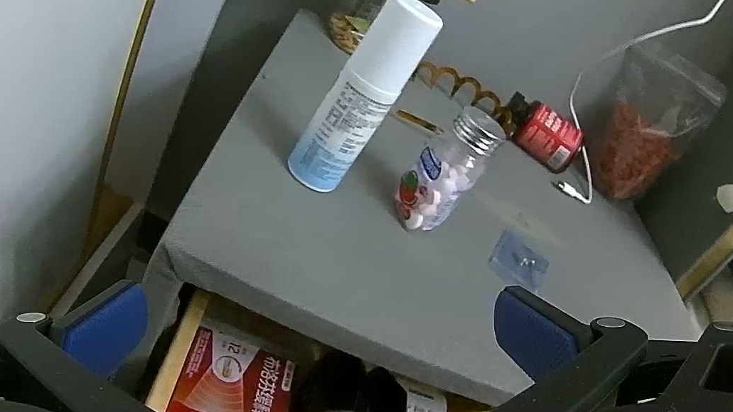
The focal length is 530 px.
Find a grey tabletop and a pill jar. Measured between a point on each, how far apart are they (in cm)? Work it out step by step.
Grey tabletop: at (269, 227), depth: about 26.3 cm
Pill jar: at (447, 177), depth: about 30.7 cm
Offset in the image plane: about 10.1 cm
Depth offset = 30.7 - 26.3 = 4.4 cm
Total distance = sqrt(offset in the image plane^2 + depth offset^2) = sqrt(10.1^2 + 4.4^2) = 11.0 cm
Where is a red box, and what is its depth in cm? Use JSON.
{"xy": [227, 383], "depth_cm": 29.2}
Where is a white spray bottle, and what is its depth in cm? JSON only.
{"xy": [362, 99], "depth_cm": 27.7}
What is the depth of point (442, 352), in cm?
24.5
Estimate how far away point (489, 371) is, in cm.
24.4
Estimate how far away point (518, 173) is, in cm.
46.8
